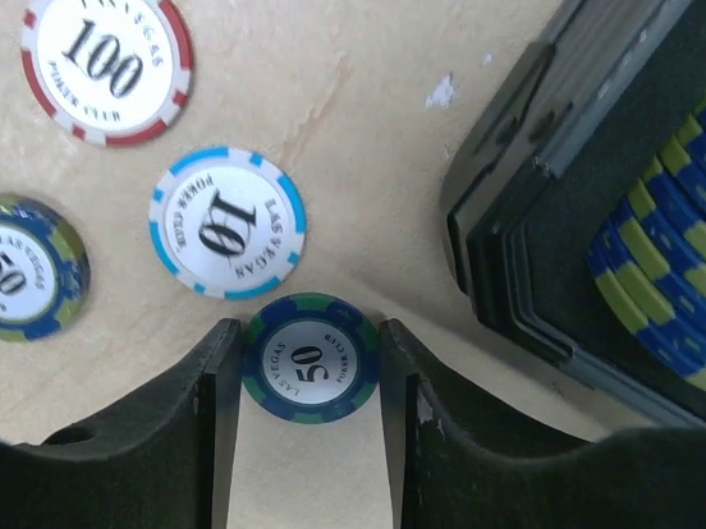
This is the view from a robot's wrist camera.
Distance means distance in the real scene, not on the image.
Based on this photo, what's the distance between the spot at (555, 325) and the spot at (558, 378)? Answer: Around 7.1 cm
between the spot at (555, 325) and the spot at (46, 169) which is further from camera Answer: The spot at (46, 169)
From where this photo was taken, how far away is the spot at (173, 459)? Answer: Around 6.8 cm
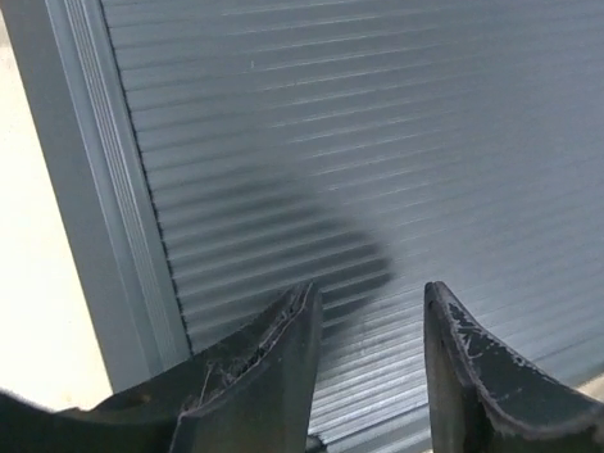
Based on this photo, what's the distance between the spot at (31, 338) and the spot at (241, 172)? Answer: Around 13.8 cm
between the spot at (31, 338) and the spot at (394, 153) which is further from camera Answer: The spot at (31, 338)
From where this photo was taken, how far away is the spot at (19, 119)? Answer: Around 22.3 cm
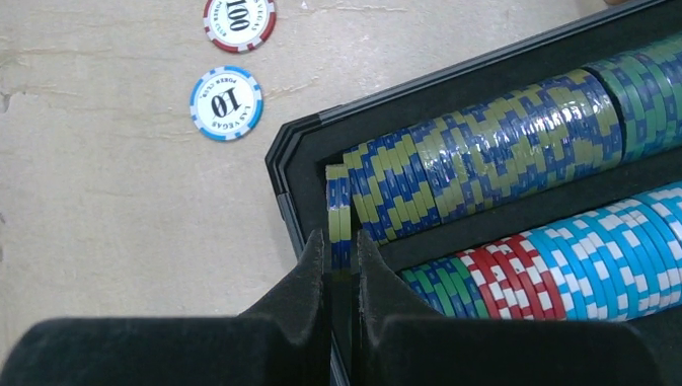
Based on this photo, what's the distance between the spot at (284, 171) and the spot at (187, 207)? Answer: Around 8.6 cm
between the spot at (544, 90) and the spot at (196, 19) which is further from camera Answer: The spot at (196, 19)
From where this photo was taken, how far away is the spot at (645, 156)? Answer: Around 15.4 cm
